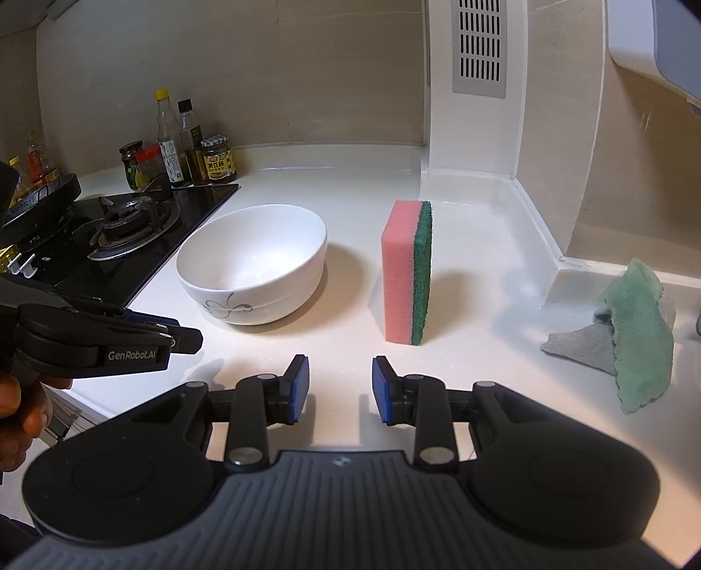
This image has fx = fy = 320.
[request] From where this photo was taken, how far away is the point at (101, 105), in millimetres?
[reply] ~645 millimetres
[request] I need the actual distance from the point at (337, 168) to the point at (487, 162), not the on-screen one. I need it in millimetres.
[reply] ~318 millimetres
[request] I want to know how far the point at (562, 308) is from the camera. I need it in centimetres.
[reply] ~30.7 centimetres
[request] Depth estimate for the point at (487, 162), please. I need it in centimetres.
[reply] ~46.2 centimetres
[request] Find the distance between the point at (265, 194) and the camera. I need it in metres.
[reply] ~0.589 metres
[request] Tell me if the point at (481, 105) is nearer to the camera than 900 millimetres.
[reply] yes
